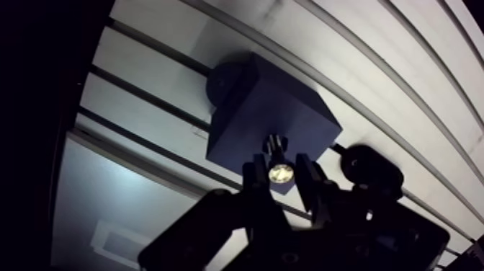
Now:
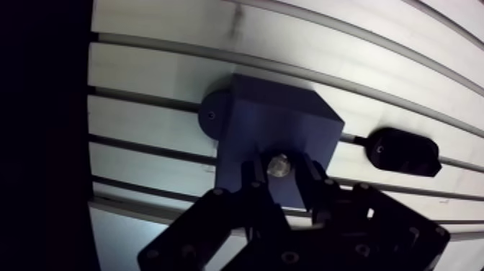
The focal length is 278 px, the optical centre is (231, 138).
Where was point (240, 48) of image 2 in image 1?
[268, 32]
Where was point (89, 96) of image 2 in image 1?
[106, 28]
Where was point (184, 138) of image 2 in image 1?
[184, 96]
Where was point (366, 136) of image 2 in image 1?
[346, 147]
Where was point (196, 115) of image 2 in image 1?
[205, 79]
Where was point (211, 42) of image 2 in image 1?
[244, 17]
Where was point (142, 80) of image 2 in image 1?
[165, 29]
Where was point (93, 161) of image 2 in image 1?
[86, 92]
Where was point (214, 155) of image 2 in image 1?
[207, 120]
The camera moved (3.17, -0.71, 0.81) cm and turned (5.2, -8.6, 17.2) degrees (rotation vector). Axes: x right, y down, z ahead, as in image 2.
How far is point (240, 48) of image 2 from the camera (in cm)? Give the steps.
Same point in image 1: (268, 32)
Lens distortion: too large to triangulate
Depth ≈ 21.7 cm
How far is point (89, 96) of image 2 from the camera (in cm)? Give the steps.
Same point in image 1: (106, 28)
Lens distortion: too large to triangulate
Depth ≈ 23.1 cm
